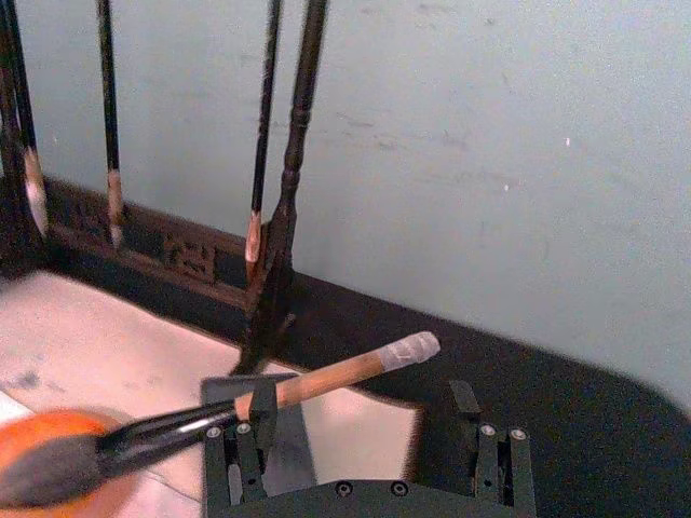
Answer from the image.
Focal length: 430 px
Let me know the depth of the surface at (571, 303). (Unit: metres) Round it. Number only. 0.42
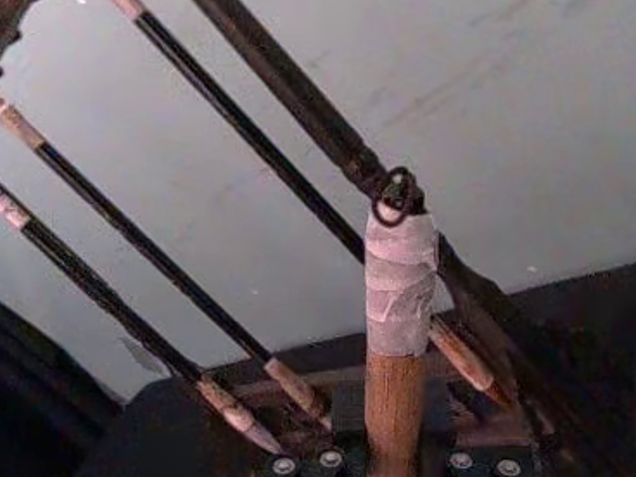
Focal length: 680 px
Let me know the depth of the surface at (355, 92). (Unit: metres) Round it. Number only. 0.43
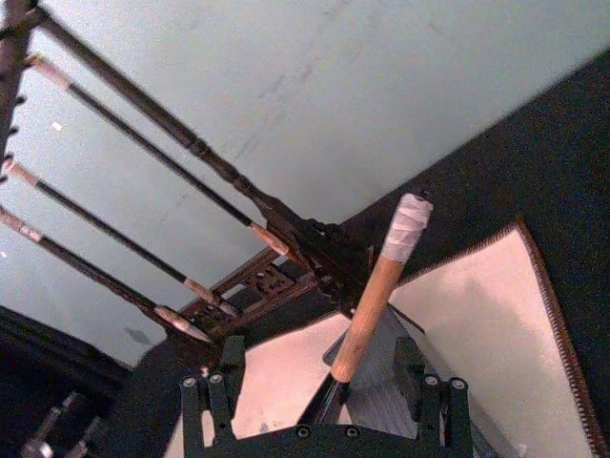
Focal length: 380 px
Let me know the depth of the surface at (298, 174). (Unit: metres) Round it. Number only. 0.47
